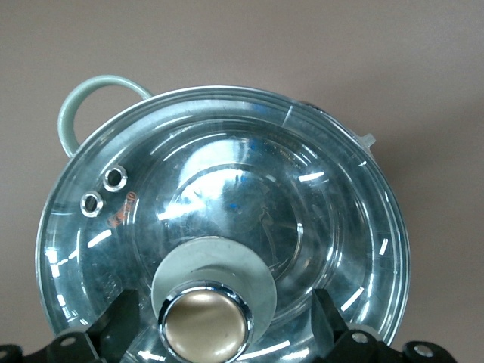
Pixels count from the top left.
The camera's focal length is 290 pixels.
> Could you work out how far sideways the hand must move to line up with the gold-tan knob? I need it in meters.
left 0.007
> What's the distance to the gold-tan knob from the camera position? I need it in meters.
0.133
